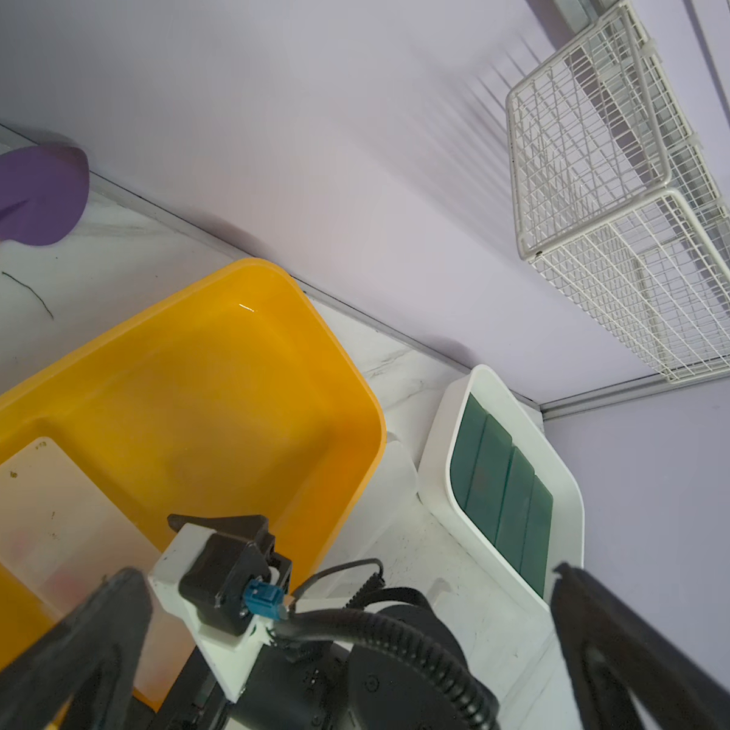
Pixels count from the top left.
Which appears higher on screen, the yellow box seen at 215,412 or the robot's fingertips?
In the image, the yellow box seen at 215,412 appears higher than the robot's fingertips.
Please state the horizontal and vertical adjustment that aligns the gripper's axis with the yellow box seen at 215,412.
The gripper should go 14.6 centimeters to the left and 14.6 centimeters down.
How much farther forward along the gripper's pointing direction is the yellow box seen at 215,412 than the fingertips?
About 28.9 centimeters, forward only.
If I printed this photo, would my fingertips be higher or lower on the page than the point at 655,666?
In the photo, the fingertips appear higher than the point at 655,666.
